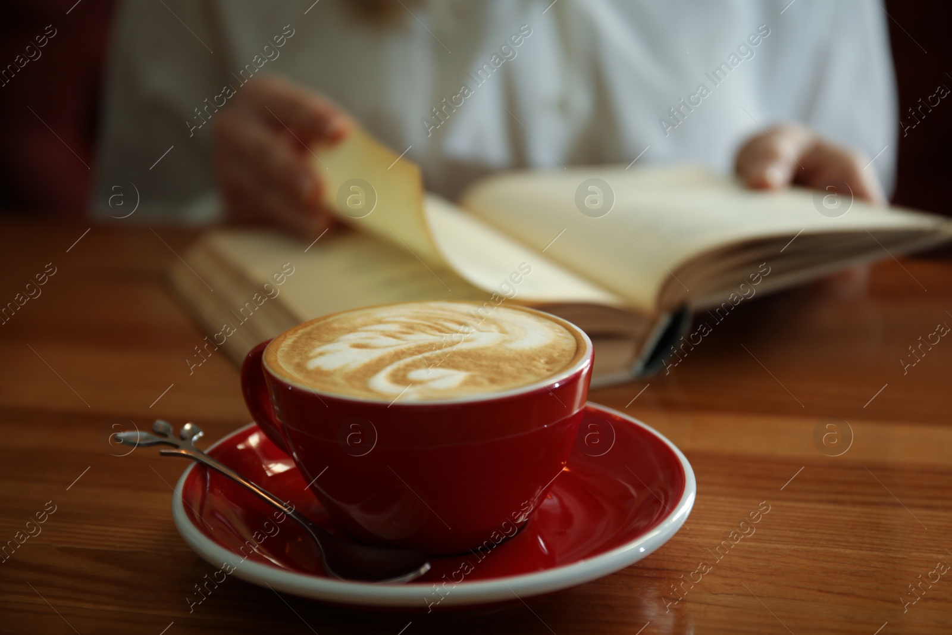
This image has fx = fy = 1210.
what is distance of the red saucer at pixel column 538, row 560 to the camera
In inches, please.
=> 14.4 inches
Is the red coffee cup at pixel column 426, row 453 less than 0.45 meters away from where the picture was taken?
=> Yes
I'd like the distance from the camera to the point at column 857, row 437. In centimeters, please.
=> 48.0 centimeters
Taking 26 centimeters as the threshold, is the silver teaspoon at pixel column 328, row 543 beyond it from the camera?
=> Yes
